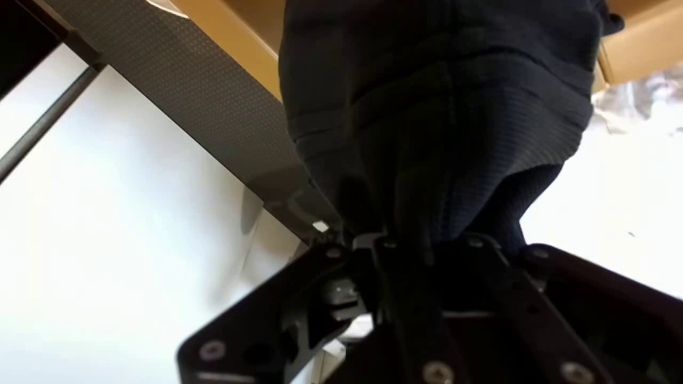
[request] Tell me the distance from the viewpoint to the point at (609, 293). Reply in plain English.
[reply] 0.10 m from the camera.
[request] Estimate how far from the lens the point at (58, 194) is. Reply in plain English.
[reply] Roughly 1.55 m.
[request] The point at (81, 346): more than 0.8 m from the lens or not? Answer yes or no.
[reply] Yes.
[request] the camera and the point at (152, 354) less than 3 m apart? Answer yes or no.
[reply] Yes.
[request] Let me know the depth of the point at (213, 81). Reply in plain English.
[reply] That's 1.81 m.
